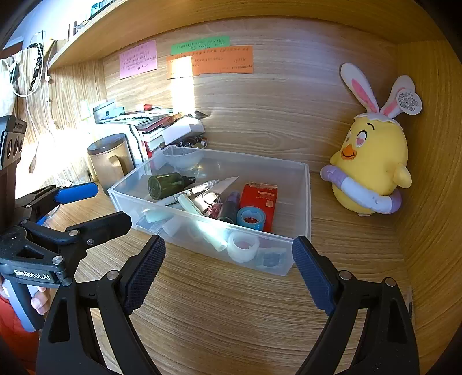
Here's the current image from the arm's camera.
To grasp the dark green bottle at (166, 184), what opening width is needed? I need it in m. approx. 0.038 m
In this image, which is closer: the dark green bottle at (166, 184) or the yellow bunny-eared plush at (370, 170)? the yellow bunny-eared plush
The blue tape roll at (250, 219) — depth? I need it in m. approx. 0.244 m
